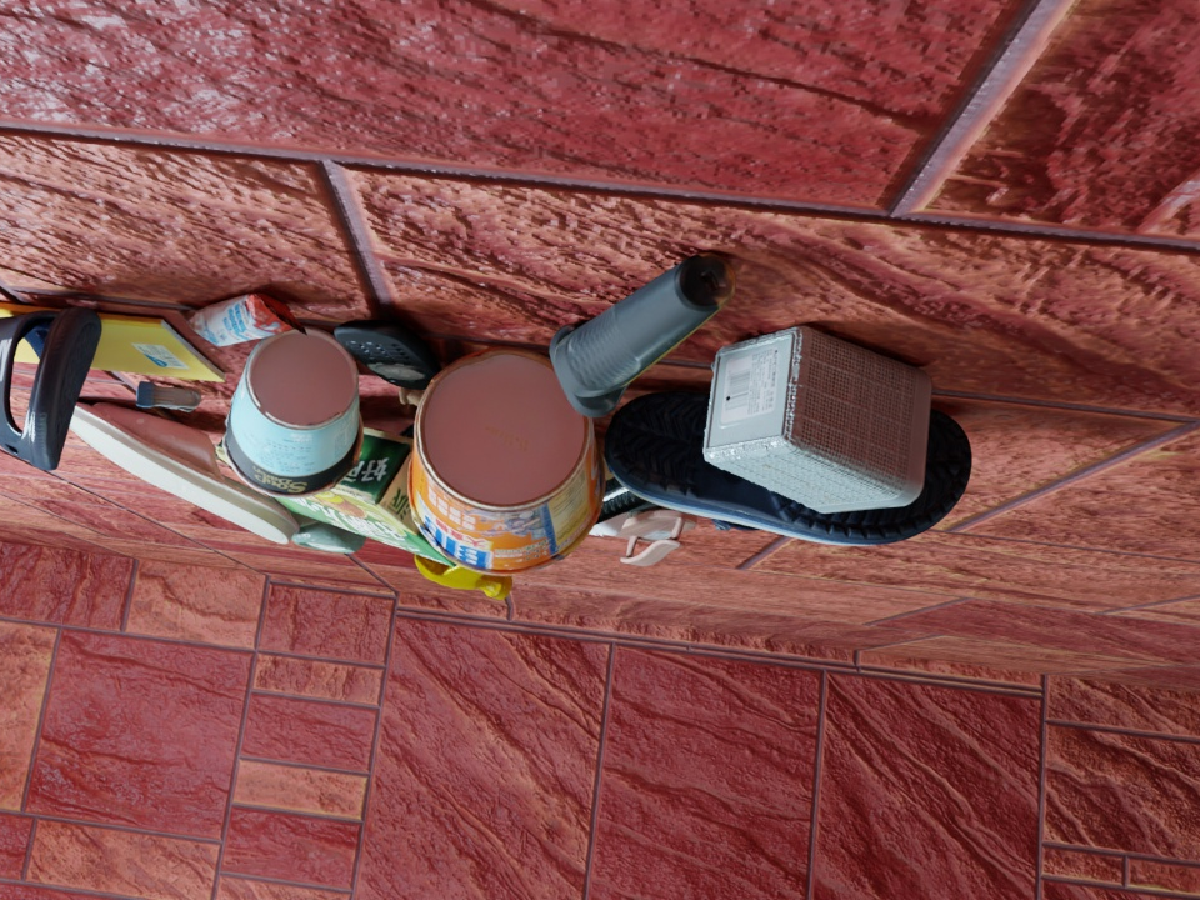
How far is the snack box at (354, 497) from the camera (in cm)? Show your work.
Edges: (276, 500), (451, 561)
True span ≈ 16.0 cm
Span in pixels = √((451 − 276)² + (561 − 500)²) = 185 px
Focal length ≈ 1150 px
Depth = focal length × true span ÷ span in pixels = 1150 × 16.0 ÷ 185 = 99.5 cm
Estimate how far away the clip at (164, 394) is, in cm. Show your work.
Edges: (135, 393), (201, 401)
True span ≈ 5.9 cm
Span in pixels = √((201 − 135)² + (401 − 393)²) = 66 px
Depth = focal length × true span ÷ span in pixels = 1150 × 5.9 ÷ 66 = 102.8 cm
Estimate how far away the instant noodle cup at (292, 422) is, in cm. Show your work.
Edges: (292, 330), (292, 495)
True span ≈ 12.1 cm
Span in pixels = 495 − 330 = 165 px
Depth = focal length × true span ÷ span in pixels = 1150 × 12.1 ÷ 165 = 84.3 cm
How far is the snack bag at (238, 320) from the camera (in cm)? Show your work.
Edges: (193, 331), (289, 308)
True span ≈ 6.6 cm
Span in pixels = √((289 − 193)² + (331 − 308)²) = 99 px
Depth = focal length × true span ÷ span in pixels = 1150 × 6.6 ÷ 99 = 76.7 cm
